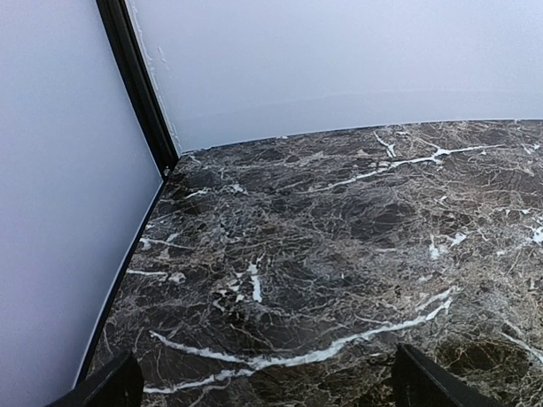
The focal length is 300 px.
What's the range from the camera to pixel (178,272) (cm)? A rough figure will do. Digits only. 26
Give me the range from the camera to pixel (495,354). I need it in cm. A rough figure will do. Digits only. 15
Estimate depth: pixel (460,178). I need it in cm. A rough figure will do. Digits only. 29
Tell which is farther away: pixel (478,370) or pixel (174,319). pixel (174,319)
